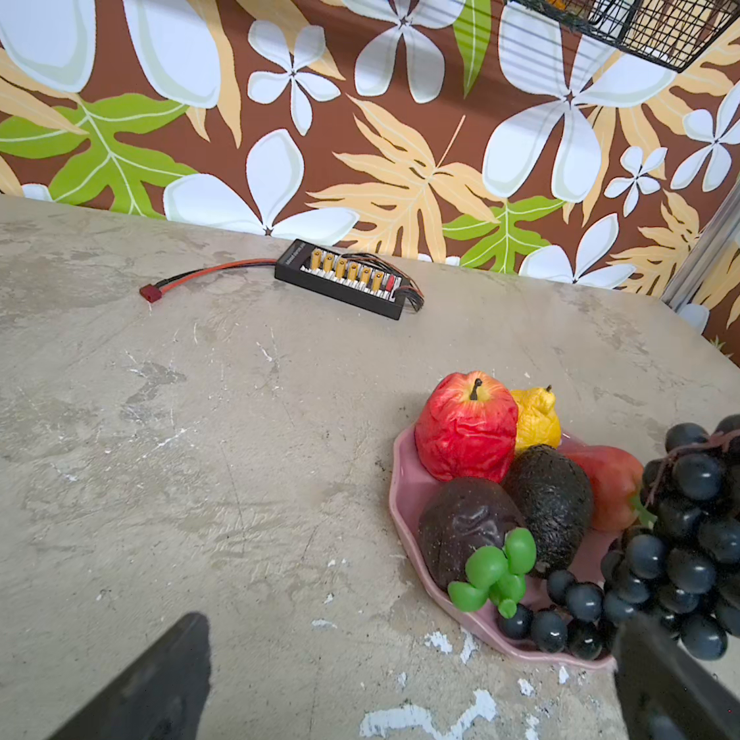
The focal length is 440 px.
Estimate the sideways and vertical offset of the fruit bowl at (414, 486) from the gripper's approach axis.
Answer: Right 0.001 metres, then down 0.105 metres
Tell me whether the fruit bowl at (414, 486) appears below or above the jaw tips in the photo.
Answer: Above
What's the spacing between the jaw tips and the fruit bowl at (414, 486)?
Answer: 0.210 metres
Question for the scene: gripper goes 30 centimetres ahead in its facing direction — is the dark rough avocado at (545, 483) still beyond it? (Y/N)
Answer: N
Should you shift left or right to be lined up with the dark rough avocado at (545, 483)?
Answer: Right
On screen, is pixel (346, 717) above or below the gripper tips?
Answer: Below
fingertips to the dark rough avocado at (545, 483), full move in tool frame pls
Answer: Right 0.081 metres, then down 0.083 metres, then forward 0.156 metres
